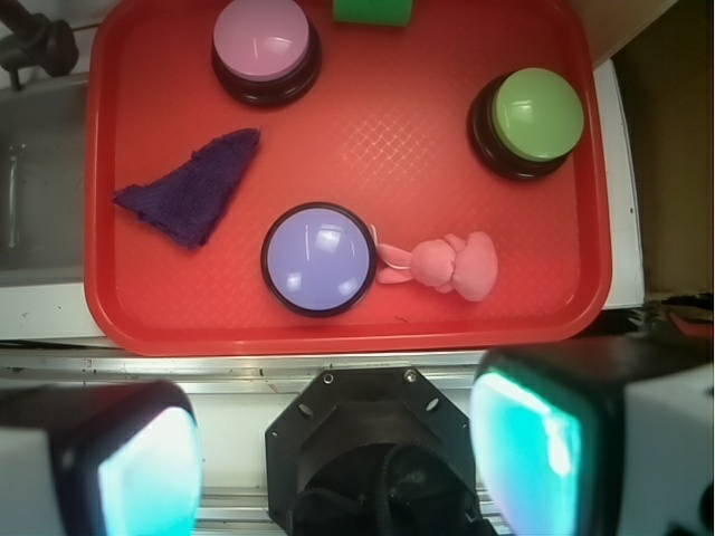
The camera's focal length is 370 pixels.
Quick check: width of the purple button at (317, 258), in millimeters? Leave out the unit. 83
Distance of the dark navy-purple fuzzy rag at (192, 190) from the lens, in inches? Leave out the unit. 10.9
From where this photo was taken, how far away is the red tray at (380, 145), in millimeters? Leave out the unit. 295
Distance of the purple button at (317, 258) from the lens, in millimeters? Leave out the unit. 259
